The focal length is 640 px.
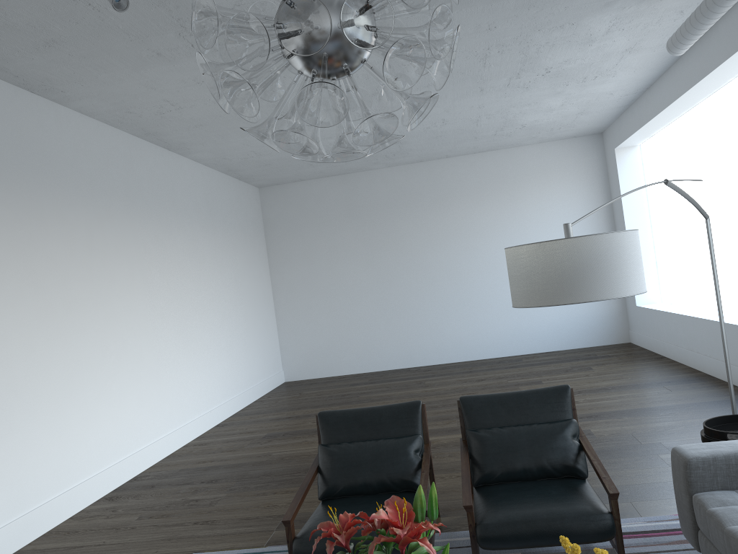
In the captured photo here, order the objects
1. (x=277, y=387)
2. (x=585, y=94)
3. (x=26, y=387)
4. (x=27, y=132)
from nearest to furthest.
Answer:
(x=26, y=387), (x=27, y=132), (x=585, y=94), (x=277, y=387)

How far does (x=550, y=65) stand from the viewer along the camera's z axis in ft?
19.8

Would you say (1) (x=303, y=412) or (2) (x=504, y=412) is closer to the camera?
(2) (x=504, y=412)

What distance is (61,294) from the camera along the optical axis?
16.3 ft

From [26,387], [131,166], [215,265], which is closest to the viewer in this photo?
[26,387]

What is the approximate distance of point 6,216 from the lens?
14.7 ft

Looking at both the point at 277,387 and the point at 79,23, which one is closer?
the point at 79,23

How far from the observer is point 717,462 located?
2.59m

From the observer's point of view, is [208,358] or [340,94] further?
[208,358]

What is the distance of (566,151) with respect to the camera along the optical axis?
9868 mm

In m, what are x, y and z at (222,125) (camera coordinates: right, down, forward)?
(-1.51, -1.55, 6.58)

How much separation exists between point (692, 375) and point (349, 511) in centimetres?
503

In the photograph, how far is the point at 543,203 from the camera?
32.5ft

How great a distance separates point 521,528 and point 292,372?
26.1 feet

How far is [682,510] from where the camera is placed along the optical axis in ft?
8.84

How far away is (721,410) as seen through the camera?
5.23 meters

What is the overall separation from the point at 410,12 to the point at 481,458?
2.57m

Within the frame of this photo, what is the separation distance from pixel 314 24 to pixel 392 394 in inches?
281

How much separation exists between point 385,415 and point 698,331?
4.67 metres

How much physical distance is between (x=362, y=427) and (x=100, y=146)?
12.6 ft

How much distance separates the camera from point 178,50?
4.51m

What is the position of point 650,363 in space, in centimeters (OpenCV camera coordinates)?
(341, 105, 775)

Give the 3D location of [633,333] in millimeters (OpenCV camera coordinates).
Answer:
(3932, 842, 9513)
